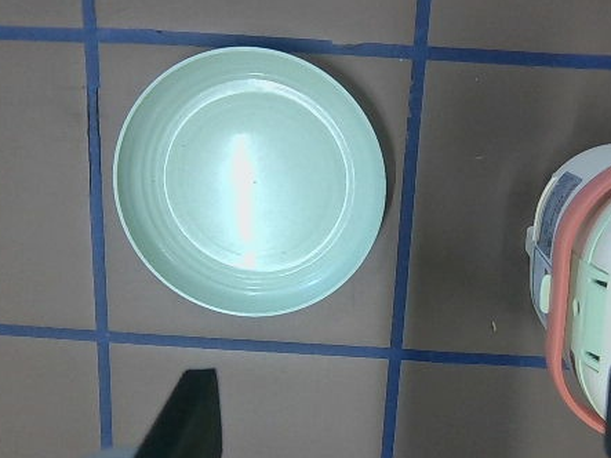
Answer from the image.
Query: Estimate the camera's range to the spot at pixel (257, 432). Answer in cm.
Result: 53.4 cm.
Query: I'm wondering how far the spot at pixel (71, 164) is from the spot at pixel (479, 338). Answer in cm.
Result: 34.7 cm.
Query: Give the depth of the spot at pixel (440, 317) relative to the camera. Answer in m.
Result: 0.501 m.
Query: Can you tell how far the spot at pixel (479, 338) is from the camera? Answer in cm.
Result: 50.1 cm.
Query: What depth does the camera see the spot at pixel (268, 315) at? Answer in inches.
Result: 19.7 in.
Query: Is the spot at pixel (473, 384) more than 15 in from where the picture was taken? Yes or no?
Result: Yes.
